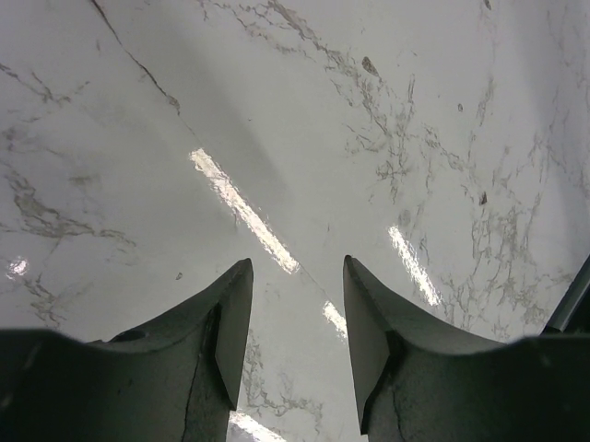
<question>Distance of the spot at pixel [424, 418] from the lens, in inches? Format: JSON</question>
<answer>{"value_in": 2.4}</answer>
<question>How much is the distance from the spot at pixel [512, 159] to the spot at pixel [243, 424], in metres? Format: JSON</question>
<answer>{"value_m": 0.307}</answer>
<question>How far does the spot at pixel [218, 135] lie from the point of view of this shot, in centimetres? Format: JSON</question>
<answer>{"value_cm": 17.9}</answer>
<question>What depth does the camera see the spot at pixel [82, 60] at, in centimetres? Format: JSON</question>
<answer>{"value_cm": 14.4}</answer>
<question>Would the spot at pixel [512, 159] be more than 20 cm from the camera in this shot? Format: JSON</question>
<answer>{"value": true}</answer>
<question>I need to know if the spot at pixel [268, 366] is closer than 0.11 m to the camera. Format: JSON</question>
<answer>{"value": false}</answer>
